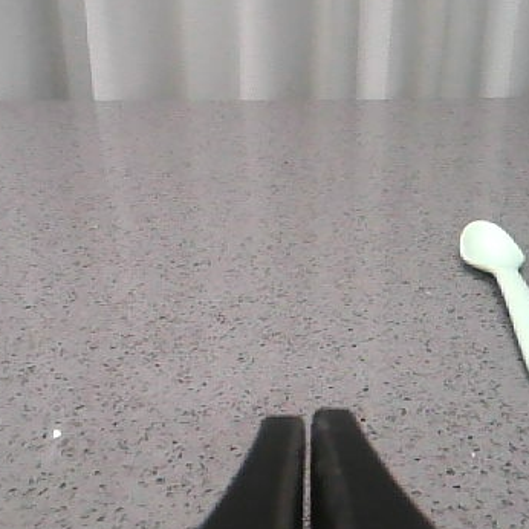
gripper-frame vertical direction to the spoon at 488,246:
Down.
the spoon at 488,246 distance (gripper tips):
30.9 cm.
